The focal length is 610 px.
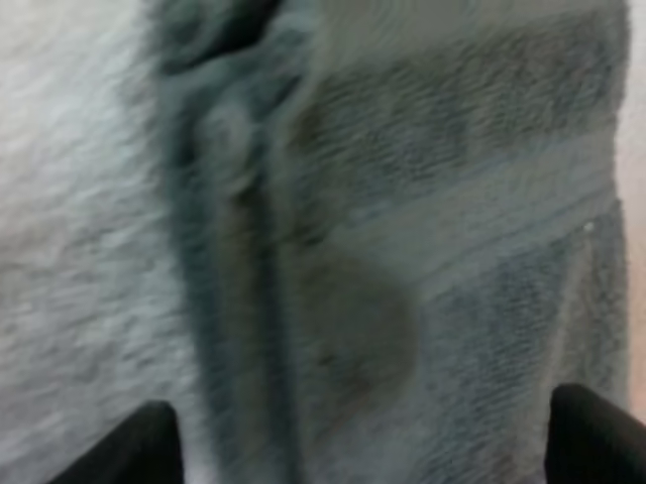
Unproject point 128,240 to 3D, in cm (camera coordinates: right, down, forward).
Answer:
(-2.9, -0.2, 8.5)

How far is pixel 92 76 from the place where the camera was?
0.253ft

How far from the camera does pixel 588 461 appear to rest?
0.085 meters

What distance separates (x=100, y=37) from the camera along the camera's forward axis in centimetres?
7.7

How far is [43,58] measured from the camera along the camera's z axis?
73mm

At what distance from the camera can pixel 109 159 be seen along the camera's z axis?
0.265ft

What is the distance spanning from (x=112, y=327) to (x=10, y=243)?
0.73 inches

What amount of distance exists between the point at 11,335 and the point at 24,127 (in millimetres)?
25

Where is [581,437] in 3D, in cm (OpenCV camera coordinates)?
(3.4, 2.6, 8.6)

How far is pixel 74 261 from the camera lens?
0.080 meters

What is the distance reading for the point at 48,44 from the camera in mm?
73

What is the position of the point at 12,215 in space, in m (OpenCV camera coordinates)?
(-0.038, -0.004, 0.073)

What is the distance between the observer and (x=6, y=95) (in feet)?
0.231

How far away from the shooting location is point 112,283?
0.278 feet

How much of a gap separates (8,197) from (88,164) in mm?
10
